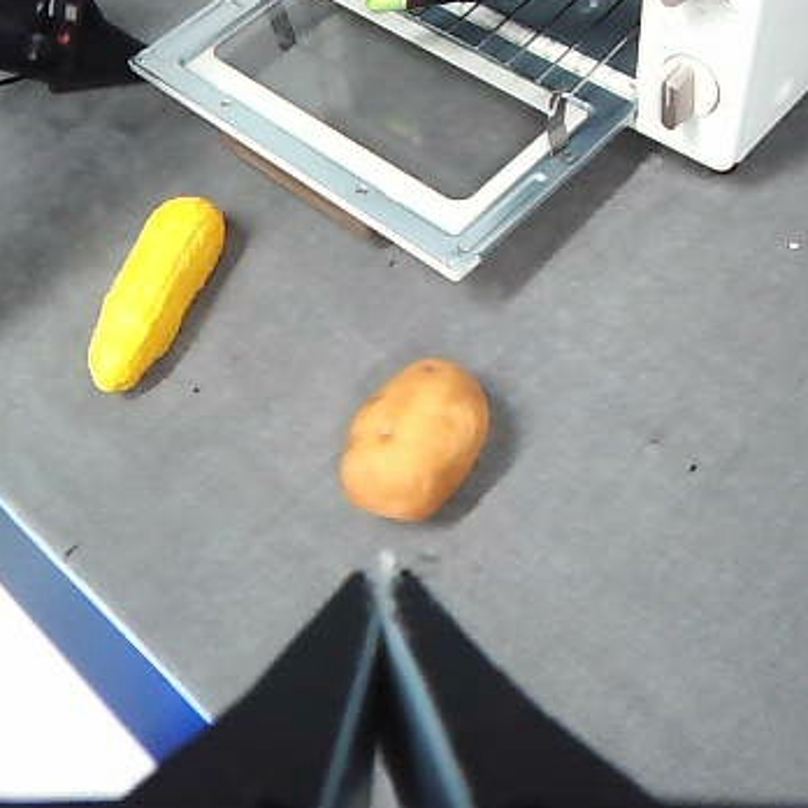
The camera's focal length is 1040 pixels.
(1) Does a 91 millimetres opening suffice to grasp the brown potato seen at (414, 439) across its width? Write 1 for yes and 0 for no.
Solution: 1
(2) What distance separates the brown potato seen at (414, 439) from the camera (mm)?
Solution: 503 millimetres
